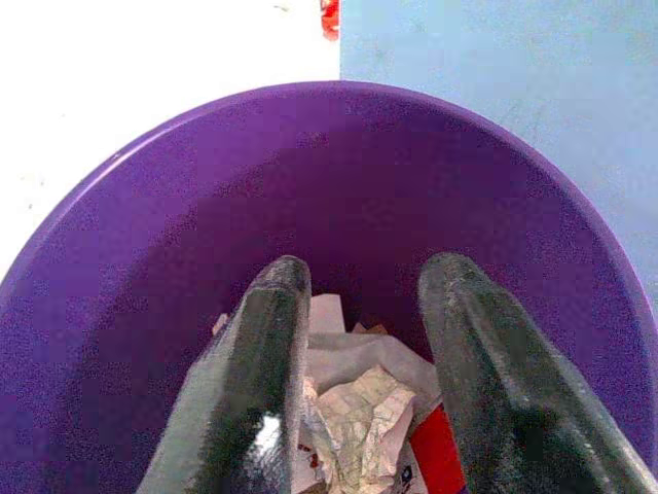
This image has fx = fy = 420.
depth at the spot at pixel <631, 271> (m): 0.17
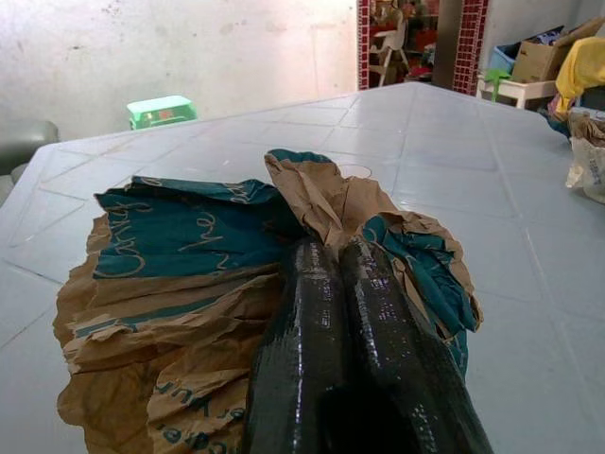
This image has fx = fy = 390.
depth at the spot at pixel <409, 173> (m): 0.45
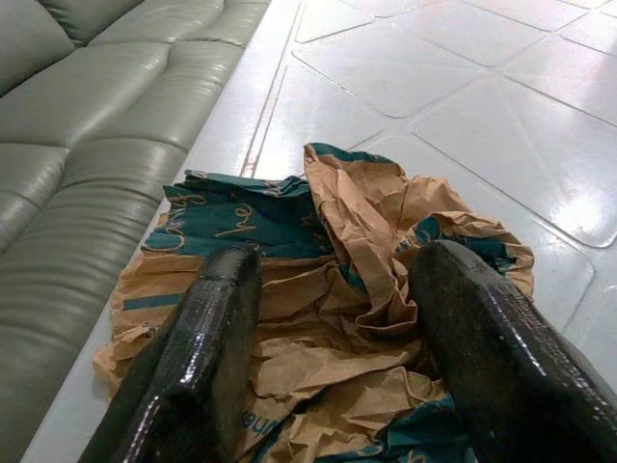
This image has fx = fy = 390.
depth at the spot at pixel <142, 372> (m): 0.06
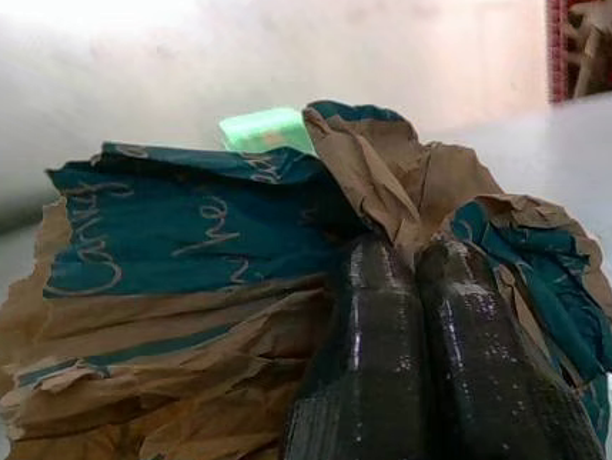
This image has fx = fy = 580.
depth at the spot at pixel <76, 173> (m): 0.13
